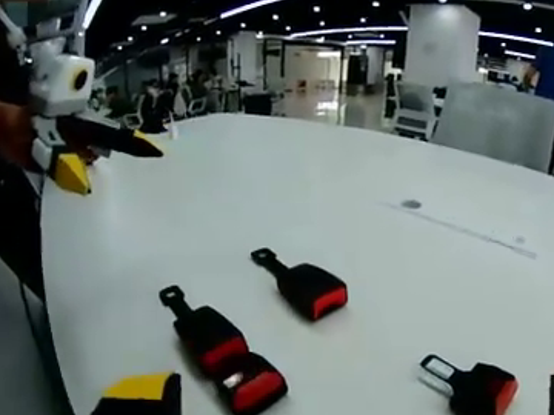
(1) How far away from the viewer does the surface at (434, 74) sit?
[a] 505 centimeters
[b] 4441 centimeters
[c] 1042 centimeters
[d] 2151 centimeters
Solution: a
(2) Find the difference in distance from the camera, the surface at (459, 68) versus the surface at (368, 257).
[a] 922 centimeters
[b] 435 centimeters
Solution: b
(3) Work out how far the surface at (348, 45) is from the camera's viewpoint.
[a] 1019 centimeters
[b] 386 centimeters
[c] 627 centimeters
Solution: c
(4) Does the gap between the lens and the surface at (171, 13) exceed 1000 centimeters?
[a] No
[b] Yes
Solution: a
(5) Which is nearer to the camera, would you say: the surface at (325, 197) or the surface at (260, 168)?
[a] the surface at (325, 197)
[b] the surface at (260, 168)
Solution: a
